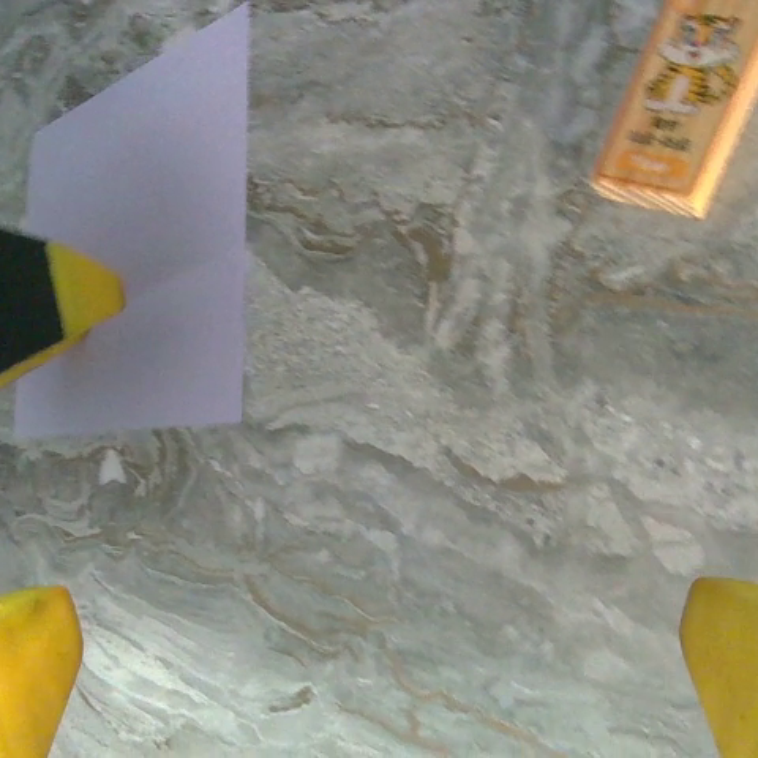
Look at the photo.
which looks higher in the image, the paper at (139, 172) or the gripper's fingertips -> the paper at (139, 172)
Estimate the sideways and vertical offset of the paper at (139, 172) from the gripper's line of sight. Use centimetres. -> 12 left, 3 up
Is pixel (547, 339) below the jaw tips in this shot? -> no
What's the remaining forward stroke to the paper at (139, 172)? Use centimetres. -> 27
